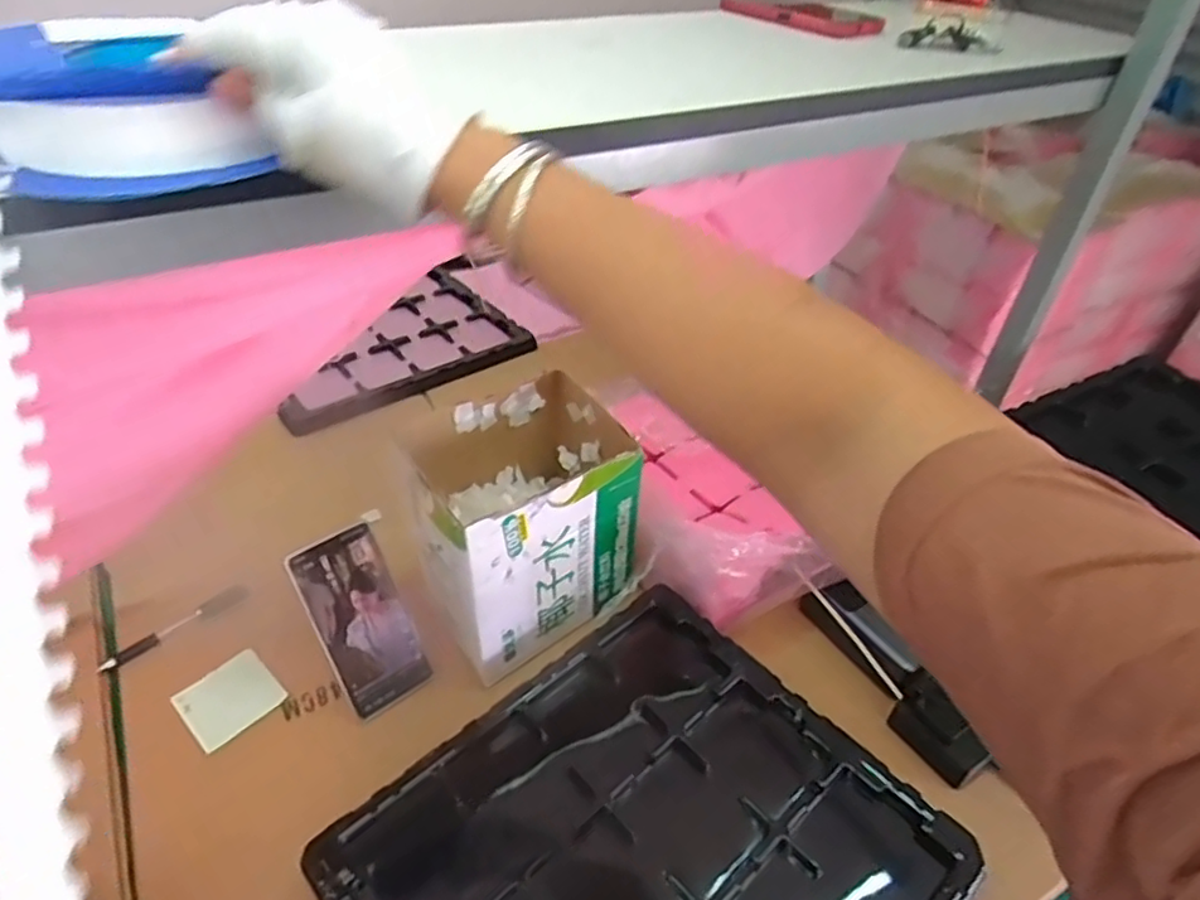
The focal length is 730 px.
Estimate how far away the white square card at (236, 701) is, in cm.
66.6
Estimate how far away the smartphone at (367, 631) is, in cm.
65.0
